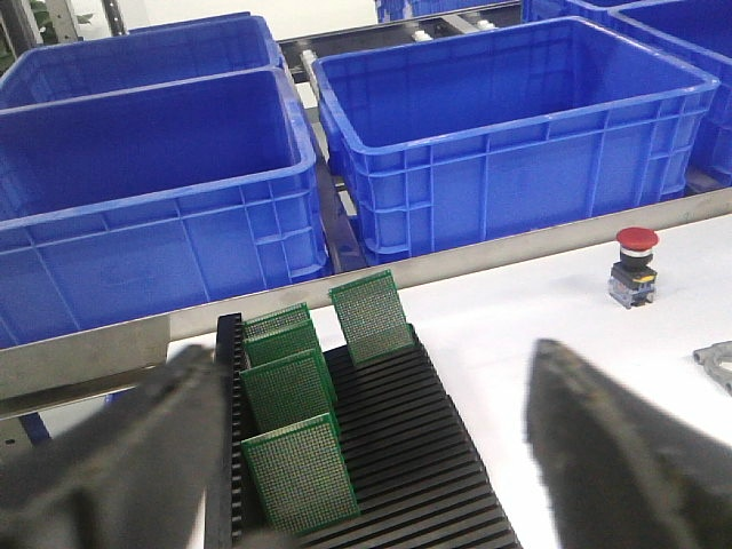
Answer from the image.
Pick the farther one: the point at (260, 303) or the point at (17, 100). The point at (17, 100)
How much distance separates the camera from the point at (644, 307)? 57.5 cm
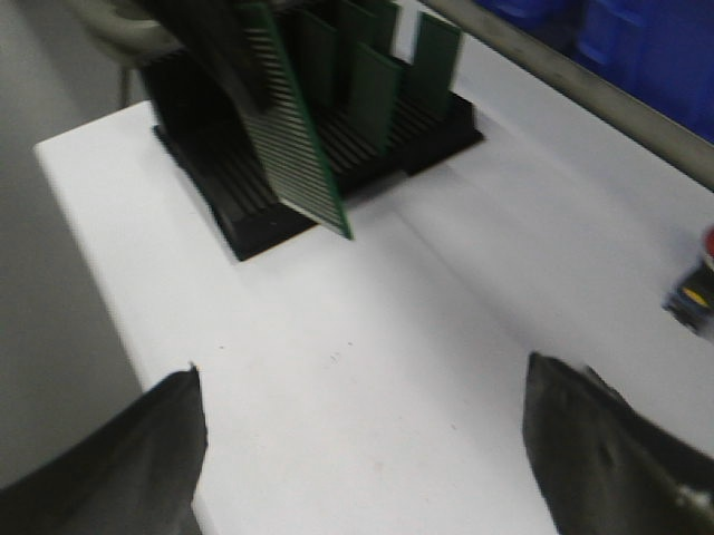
Pick the farther one: the point at (537, 193) or the point at (235, 330). The point at (537, 193)
How much distance separates the camera from the point at (180, 420)? 10.1 cm
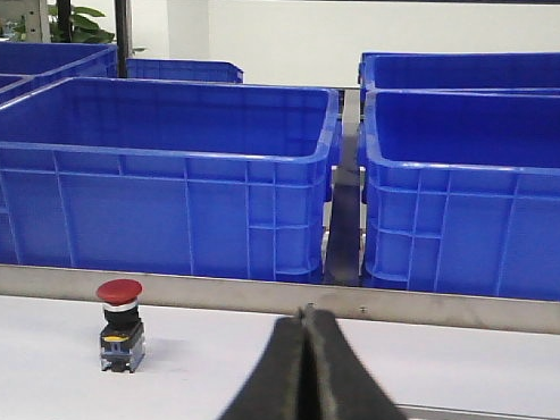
Pick the farther one: the point at (258, 392) or the point at (128, 122). The point at (128, 122)
How much distance separates the camera from the point at (155, 94)? 85.5 cm
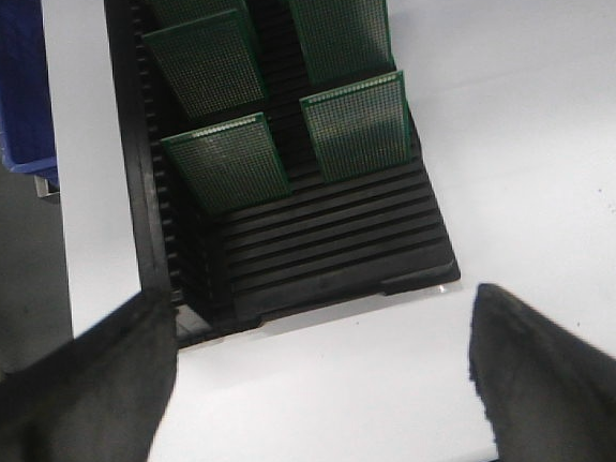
Pick the farther one: the point at (602, 137) or the point at (169, 256). The point at (602, 137)
How much distance separates the camera from the point at (579, 430)? 7.9 cm
